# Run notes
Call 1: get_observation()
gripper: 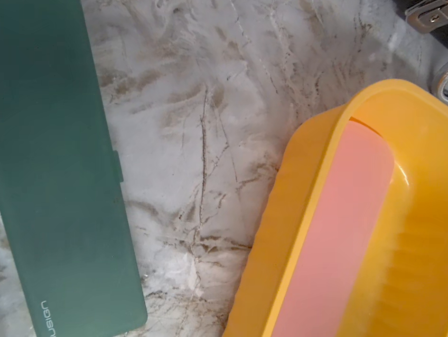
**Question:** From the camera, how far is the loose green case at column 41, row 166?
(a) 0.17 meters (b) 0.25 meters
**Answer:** (a)

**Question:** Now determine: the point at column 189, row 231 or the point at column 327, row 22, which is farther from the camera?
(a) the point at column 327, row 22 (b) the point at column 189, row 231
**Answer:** (a)

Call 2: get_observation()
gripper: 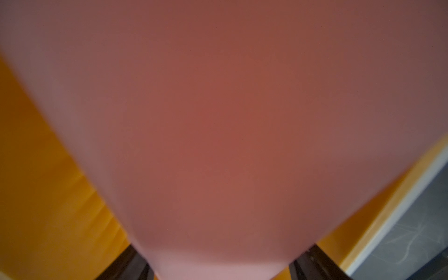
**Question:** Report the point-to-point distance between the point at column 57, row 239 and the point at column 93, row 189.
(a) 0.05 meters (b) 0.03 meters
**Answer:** (b)

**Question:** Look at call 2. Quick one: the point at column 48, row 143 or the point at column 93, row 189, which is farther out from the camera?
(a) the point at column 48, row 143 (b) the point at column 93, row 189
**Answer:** (b)

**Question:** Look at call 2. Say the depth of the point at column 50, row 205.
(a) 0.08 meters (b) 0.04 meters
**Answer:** (a)

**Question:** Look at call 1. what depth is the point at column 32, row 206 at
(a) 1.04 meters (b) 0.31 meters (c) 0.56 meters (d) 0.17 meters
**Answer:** (d)

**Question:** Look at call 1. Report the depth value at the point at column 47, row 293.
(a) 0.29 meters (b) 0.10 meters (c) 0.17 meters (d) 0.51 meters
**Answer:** (c)

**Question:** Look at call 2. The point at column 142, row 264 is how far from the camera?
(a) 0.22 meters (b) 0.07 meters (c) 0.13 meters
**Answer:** (b)

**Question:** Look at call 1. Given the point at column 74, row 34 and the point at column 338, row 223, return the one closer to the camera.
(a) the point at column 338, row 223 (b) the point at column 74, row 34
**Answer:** (b)

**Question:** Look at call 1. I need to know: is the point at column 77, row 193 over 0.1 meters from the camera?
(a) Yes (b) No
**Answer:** (a)

